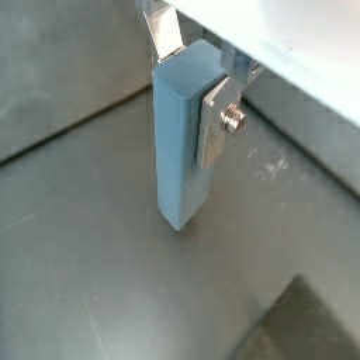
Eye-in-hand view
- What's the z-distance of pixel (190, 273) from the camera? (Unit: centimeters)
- 18.9 cm
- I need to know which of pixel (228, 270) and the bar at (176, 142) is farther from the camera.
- Pixel (228, 270)
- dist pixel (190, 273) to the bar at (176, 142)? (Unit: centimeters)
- 9.7 cm
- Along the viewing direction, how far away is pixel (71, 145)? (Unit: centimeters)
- 26.4 cm
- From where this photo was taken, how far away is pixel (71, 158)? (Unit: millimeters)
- 254 mm
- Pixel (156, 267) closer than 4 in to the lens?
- No
